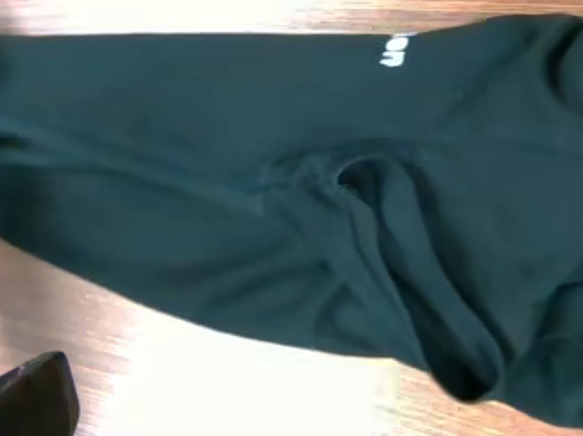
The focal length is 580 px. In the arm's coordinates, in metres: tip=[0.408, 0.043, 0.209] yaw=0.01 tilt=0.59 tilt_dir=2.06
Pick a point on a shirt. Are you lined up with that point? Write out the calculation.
Shirt: at (337, 211)
Spot straight below the gripper: (488, 278)
Error right in the image ~ -0.083 m
Error up in the image ~ 0.033 m
Image right, in the arm's axes = (cos(yaw), sin(yaw)) = (cos(0.01), sin(0.01)) = (1.000, 0.010)
Image up, in the arm's axes = (-sin(yaw), cos(yaw)) = (-0.010, 1.000)
Move = error right * image right + error up * image up = -0.083 * (1.000, 0.010) + 0.033 * (-0.010, 1.000) = (-0.083, 0.032) m
New position = tip + move = (0.408, 0.043) + (-0.083, 0.032) = (0.325, 0.075) m
Length of the move = sqrt((-0.083)**2 + 0.032**2) = 0.089 m
Lined up (within 0.02 m)? 0.089 >= 0.02, so no
